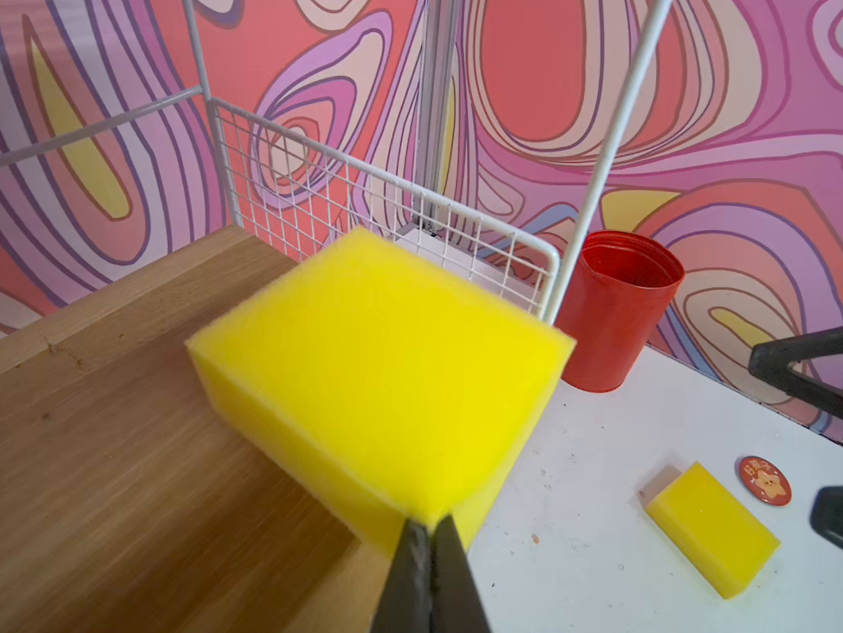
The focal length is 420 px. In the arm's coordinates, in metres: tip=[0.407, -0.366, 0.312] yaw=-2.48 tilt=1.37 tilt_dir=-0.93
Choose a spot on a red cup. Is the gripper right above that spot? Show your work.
Red cup: at (601, 296)
Spot straight below the gripper: (410, 613)
Gap right in the picture ≈ 0.199 m
Gap up in the picture ≈ 0.298 m
Picture right, in the arm's axes = (cos(yaw), sin(yaw)) = (cos(-2.48), sin(-2.48)) = (-0.789, -0.614)
Picture up, in the arm's axes = (-sin(yaw), cos(yaw)) = (0.614, -0.789)
Move = gap right * picture right + gap up * picture up = 0.199 * (-0.789, -0.614) + 0.298 * (0.614, -0.789) = (0.026, -0.357) m
New position = tip + move = (0.407, -0.366) + (0.026, -0.357) = (0.433, -0.723) m
Distance to move = sqrt(0.026^2 + (-0.357)^2) = 0.358 m
Lined up (within 0.02 m)? 0.358 >= 0.02, so no
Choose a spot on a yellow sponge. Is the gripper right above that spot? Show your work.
Yellow sponge: at (380, 374)
Spot straight below the gripper: (410, 613)
Gap right in the picture ≈ -0.013 m
Gap up in the picture ≈ 0.035 m
Picture right, in the arm's axes = (cos(yaw), sin(yaw)) = (cos(-2.48), sin(-2.48)) = (-0.789, -0.614)
Picture up, in the arm's axes = (-sin(yaw), cos(yaw)) = (0.614, -0.789)
Move = gap right * picture right + gap up * picture up = -0.013 * (-0.789, -0.614) + 0.035 * (0.614, -0.789) = (0.032, -0.020) m
New position = tip + move = (0.407, -0.366) + (0.032, -0.020) = (0.439, -0.386) m
Distance to move = sqrt(0.032^2 + (-0.020)^2) = 0.038 m
Lined up (within 0.02 m)? 0.038 >= 0.02, so no
